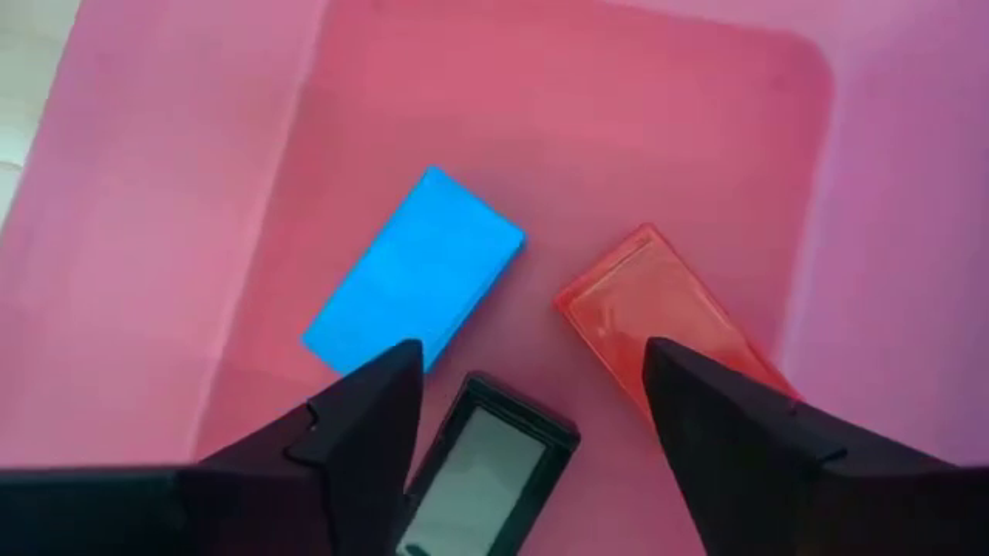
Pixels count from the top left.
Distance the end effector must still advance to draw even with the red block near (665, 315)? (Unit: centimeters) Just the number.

2.6

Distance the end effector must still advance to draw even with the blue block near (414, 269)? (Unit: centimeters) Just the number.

3.4

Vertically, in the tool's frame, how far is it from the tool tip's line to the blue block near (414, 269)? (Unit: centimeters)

0.9 up

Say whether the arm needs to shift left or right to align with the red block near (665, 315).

right

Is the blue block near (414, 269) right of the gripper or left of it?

left

